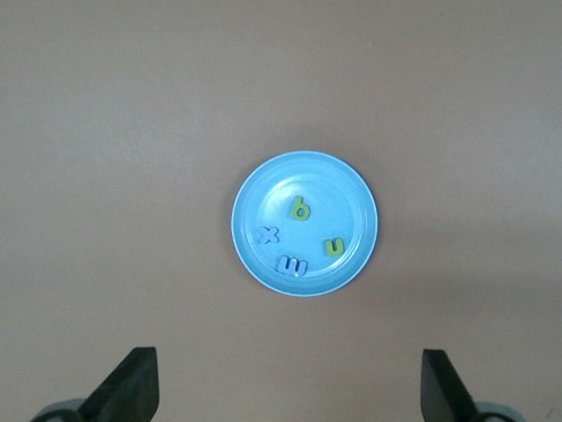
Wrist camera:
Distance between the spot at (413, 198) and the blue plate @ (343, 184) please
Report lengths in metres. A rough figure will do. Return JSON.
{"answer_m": 0.10}
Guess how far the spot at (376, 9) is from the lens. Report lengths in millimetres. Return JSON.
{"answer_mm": 610}
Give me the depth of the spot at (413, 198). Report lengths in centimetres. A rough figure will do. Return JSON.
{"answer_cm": 62}
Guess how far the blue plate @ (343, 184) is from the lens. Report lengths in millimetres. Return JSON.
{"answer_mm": 619}
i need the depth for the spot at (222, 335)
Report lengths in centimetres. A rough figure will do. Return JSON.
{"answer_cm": 65}
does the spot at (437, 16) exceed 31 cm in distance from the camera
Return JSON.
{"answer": true}
